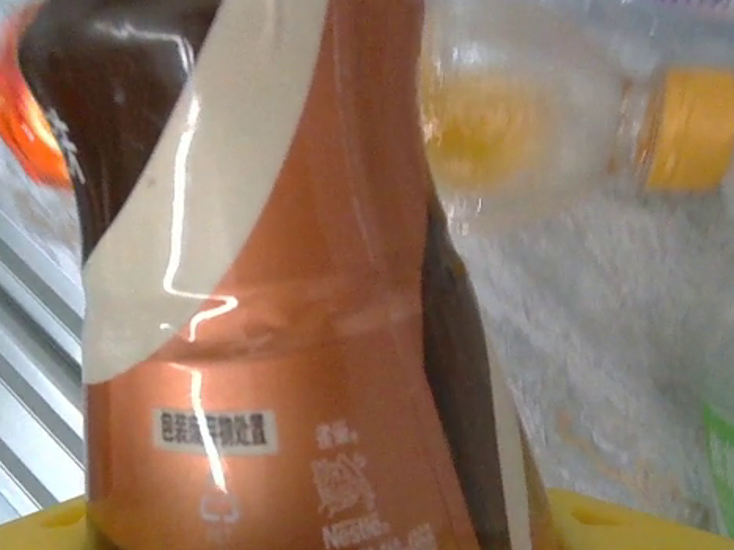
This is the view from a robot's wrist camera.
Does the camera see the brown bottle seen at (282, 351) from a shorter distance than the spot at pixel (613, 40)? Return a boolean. true
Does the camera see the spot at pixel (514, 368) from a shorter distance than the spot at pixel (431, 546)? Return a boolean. false
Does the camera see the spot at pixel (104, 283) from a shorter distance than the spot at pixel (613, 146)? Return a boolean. true
